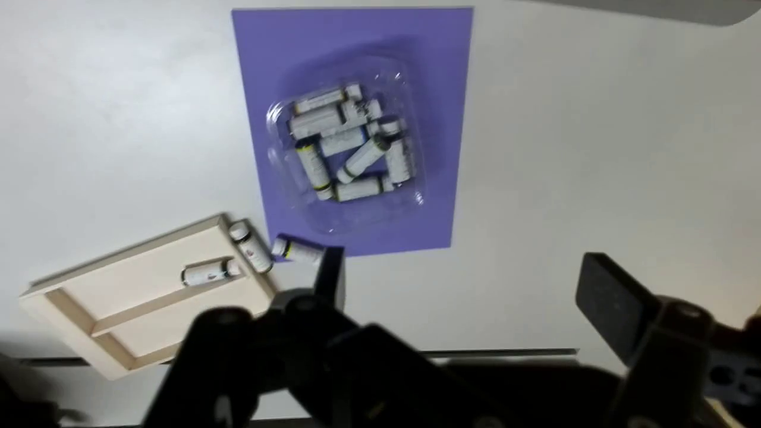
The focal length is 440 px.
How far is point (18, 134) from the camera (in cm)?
47.8
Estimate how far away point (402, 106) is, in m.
0.520
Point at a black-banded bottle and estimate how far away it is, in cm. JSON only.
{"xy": [208, 272], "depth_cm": 58.4}
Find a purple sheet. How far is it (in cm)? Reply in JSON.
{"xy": [443, 196], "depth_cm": 60.2}
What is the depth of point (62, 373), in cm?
67.2
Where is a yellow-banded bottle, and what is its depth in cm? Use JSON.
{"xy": [297, 251], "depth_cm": 58.9}
